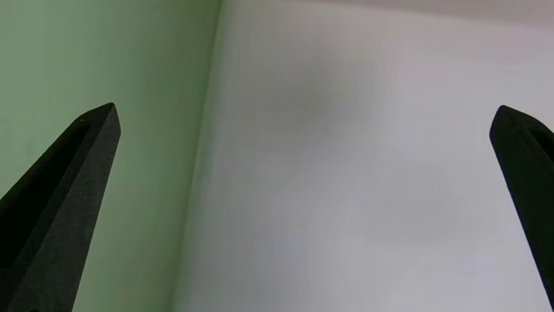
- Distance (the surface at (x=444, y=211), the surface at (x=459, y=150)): 4 cm.
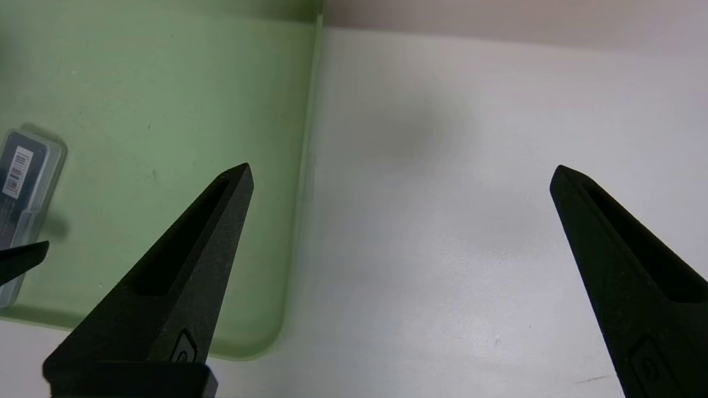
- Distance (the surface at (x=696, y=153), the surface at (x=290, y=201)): 26 cm.
